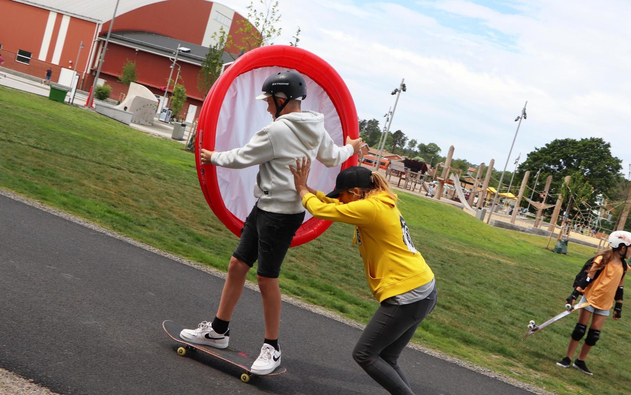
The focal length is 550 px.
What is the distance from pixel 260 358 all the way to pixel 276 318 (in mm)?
324

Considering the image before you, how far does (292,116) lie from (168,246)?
459 cm

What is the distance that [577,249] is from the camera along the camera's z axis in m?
32.2

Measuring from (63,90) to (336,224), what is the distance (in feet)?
67.1

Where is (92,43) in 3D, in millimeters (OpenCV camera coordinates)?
(-22636, -15586, 55562)

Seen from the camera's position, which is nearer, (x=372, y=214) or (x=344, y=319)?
(x=372, y=214)

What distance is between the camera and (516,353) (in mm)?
7418

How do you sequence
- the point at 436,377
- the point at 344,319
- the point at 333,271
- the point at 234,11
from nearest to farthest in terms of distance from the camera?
the point at 436,377
the point at 344,319
the point at 333,271
the point at 234,11

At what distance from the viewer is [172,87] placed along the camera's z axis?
188 ft

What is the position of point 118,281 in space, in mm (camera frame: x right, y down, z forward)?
(-2032, 866, 5637)

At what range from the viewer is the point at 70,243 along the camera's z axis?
6574mm

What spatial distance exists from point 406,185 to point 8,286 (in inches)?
1523

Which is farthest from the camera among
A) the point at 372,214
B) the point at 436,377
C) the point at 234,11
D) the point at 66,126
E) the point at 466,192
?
the point at 234,11

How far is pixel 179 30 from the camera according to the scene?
65312 mm

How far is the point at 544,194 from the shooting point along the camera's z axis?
126 feet

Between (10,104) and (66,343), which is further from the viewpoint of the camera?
(10,104)

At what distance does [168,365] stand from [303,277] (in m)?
4.62

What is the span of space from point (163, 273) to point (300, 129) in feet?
10.6

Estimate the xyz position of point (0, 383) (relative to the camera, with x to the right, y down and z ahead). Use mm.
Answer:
(-1866, 1103, 3238)

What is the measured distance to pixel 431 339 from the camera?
7020 millimetres

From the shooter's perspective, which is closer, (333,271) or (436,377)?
(436,377)

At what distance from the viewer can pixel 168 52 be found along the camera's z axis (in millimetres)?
57250

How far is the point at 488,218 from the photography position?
34250mm
